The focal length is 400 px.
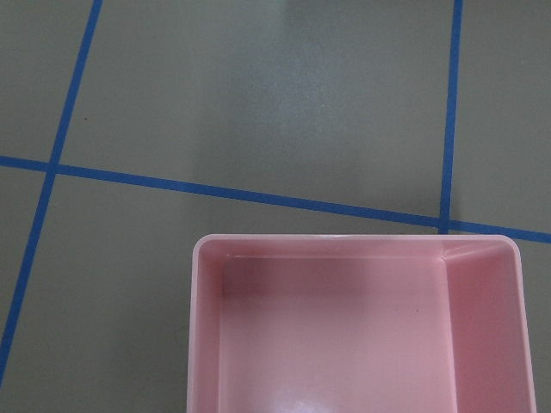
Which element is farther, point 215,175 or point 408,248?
point 215,175

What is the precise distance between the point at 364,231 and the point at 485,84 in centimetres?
21.5

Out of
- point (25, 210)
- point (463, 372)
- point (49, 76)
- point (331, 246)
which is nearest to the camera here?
point (331, 246)

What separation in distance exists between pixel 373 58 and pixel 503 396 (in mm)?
344

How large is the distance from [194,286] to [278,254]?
0.111 meters

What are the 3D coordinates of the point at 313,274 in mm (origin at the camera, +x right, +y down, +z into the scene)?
(36, 67, 390)

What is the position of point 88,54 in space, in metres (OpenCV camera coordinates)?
(-0.203, -0.163, 0.429)

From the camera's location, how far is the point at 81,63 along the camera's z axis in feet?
1.401

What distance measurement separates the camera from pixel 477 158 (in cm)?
42.0

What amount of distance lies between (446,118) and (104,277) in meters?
0.387

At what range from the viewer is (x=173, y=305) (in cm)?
38.3

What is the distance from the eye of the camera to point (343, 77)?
432 millimetres

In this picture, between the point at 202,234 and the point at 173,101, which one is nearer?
the point at 202,234

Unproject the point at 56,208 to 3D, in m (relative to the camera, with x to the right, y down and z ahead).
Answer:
(-0.220, 0.003, 0.398)

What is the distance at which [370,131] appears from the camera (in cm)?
42.2

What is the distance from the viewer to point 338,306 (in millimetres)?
385

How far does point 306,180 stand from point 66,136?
252 mm

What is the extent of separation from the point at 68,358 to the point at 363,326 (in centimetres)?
28.0

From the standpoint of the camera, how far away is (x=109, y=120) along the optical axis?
1.365 feet

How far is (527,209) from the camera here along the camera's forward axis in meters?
0.411

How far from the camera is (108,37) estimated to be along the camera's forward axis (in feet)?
1.422

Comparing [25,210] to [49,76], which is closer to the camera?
[25,210]

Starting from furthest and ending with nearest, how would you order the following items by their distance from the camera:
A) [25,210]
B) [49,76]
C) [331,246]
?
1. [49,76]
2. [25,210]
3. [331,246]
